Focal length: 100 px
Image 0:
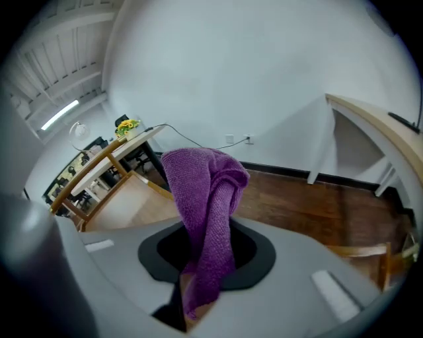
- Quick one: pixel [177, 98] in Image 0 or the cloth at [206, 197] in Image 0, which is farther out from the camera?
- pixel [177, 98] in Image 0
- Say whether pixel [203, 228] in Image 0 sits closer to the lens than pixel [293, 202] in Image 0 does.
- yes
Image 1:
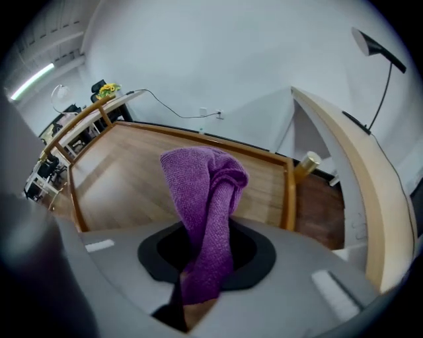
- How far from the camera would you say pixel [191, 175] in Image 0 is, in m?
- 0.078 metres
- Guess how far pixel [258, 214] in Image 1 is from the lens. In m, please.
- 0.110 metres
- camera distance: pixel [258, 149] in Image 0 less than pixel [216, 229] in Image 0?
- no
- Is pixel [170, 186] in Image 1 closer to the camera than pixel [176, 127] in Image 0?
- yes
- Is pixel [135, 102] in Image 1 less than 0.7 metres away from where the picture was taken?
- no
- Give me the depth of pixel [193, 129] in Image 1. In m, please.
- 1.217 metres
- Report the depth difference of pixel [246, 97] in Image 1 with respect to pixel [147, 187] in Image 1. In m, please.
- 0.559 metres
